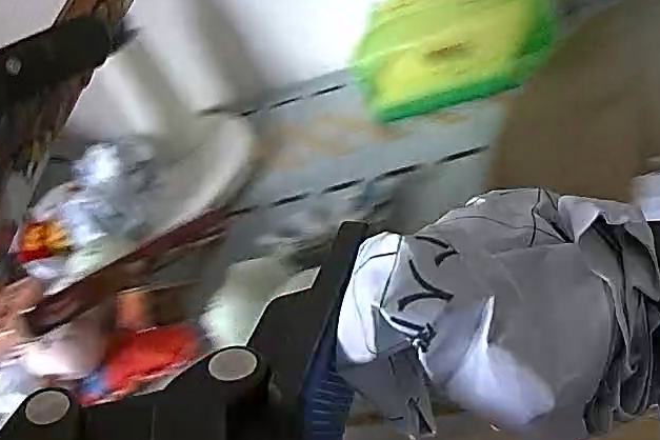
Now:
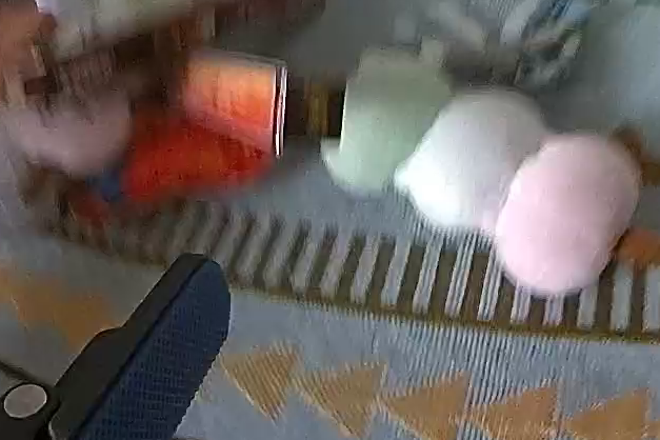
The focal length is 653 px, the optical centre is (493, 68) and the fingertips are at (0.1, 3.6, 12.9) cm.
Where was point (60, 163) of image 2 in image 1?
[63, 374]
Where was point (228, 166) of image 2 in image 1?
[174, 357]
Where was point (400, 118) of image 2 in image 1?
[244, 296]
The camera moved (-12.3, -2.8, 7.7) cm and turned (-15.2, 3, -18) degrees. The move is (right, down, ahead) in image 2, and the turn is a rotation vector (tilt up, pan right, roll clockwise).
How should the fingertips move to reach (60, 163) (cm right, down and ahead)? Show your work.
Same point in image 1: (63, 374)
Lens distortion: too large to triangulate
Depth ≈ 21.4 cm
Right of the camera ≈ -17.1 cm
Down from the camera ≈ 3.8 cm
From the fingertips = (right, down, depth) − fingertips = (-17.1, 3.8, 21.4) − (0.1, 3.6, 12.9) = (-17.2, 0.2, 8.5) cm
If I closed now, would that point be between the fingertips? no
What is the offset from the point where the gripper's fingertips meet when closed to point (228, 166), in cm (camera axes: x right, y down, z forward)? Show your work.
Same point in image 1: (174, 357)
Lens distortion: too large to triangulate
Depth ≈ 23.7 cm
Right of the camera ≈ -10.3 cm
Down from the camera ≈ 3.8 cm
From the fingertips = (right, down, depth) − fingertips = (-10.3, 3.8, 23.7) − (0.1, 3.6, 12.9) = (-10.4, 0.2, 10.8) cm
If I closed now, would that point be between the fingertips? no
